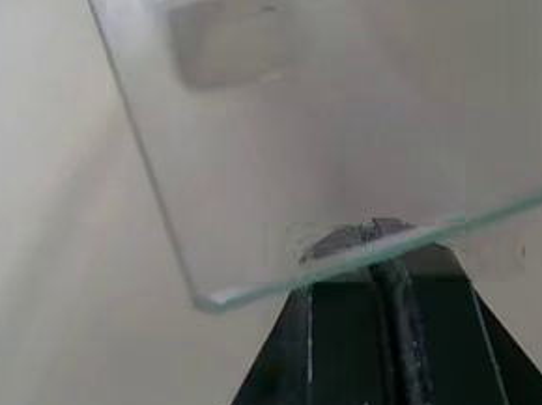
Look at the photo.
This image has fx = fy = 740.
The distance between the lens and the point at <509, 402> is 63 millimetres.
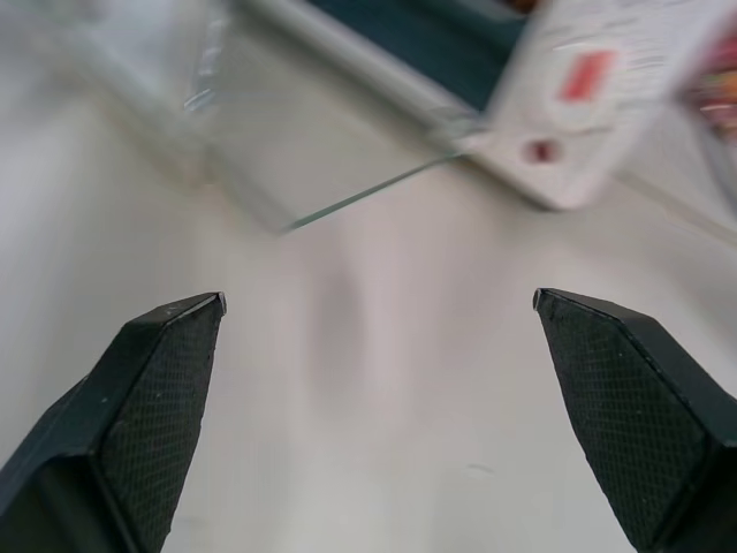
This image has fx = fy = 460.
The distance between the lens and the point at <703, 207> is 308 millimetres.
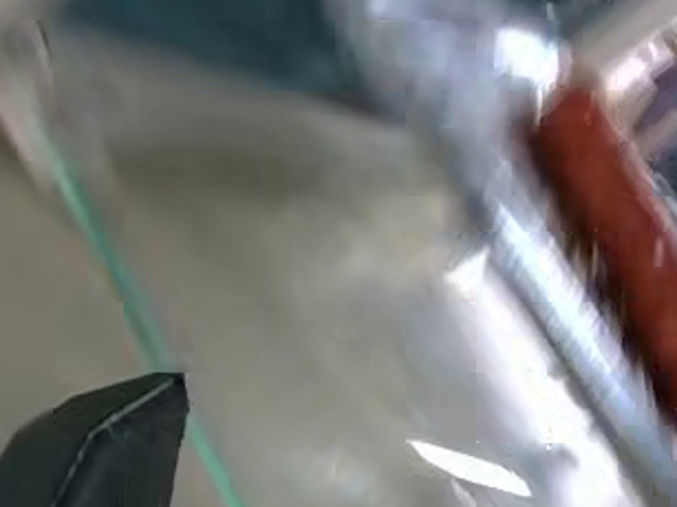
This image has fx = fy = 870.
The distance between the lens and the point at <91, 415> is 82 millimetres.
